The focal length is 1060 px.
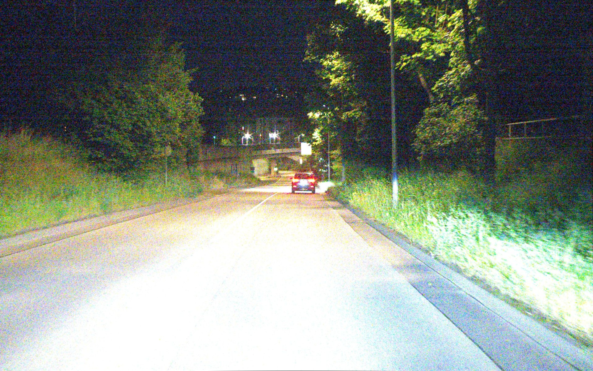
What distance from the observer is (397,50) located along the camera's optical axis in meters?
36.4

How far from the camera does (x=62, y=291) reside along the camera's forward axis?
13.0 m

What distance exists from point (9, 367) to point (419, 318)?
4.38 m

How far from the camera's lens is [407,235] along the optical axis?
22035 millimetres

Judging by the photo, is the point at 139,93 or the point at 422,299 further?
the point at 139,93

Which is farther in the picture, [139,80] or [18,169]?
[139,80]

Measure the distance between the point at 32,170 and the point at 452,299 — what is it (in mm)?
21016

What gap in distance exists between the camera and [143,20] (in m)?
49.1

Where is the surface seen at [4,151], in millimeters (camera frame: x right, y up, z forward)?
(-8219, 845, 29973)

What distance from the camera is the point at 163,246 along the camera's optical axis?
20665 mm

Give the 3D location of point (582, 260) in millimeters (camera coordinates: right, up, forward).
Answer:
(2818, -760, 10338)

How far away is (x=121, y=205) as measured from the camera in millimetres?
32780

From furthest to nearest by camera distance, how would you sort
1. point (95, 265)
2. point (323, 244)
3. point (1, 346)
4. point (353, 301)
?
1. point (323, 244)
2. point (95, 265)
3. point (353, 301)
4. point (1, 346)

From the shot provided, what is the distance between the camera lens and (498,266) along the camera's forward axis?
12219mm

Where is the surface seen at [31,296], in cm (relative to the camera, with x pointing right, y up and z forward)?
(-310, -134, 1249)

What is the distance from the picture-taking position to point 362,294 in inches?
511

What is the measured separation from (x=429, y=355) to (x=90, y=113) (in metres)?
36.4

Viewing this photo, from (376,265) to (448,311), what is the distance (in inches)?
218

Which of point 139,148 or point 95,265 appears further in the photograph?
point 139,148

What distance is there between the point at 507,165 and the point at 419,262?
31.1 feet

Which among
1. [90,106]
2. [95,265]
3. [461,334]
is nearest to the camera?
[461,334]

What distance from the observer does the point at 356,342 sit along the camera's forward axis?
9.33 meters

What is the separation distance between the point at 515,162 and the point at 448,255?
12.1m
